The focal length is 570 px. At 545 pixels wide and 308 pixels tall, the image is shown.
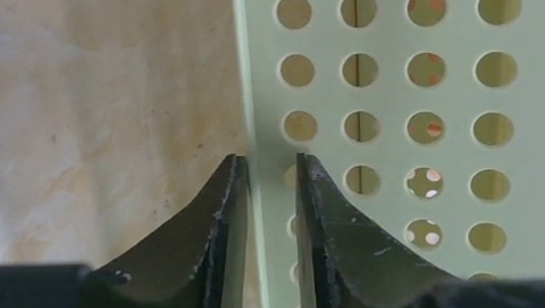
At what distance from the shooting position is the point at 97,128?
0.655 ft

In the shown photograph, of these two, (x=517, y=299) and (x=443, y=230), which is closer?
(x=517, y=299)

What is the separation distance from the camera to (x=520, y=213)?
0.14 m

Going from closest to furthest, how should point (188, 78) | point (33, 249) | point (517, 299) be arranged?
1. point (517, 299)
2. point (33, 249)
3. point (188, 78)

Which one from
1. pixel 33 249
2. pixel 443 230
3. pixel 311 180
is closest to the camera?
pixel 311 180

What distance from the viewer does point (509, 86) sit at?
0.13 metres

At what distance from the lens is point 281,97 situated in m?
0.14

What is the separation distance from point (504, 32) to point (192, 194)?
0.15 meters

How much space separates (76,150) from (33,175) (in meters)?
0.02

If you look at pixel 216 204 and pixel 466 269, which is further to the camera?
pixel 466 269

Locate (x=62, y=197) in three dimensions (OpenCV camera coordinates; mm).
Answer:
(-71, 14, 194)

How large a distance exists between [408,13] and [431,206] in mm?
48

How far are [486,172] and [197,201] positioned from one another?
0.240ft

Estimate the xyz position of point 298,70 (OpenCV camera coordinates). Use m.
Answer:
(0.006, -0.020, 0.138)

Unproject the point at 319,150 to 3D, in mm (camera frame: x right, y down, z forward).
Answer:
(12, -1, 143)

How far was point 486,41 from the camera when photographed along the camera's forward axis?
0.12m

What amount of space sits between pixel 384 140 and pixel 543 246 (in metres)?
0.05

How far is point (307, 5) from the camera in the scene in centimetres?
13.1

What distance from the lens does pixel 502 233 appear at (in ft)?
0.48

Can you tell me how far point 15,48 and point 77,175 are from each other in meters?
0.05

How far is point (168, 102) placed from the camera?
0.22 m

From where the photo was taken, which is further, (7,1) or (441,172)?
(7,1)

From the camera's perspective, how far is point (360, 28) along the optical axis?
5.08 inches
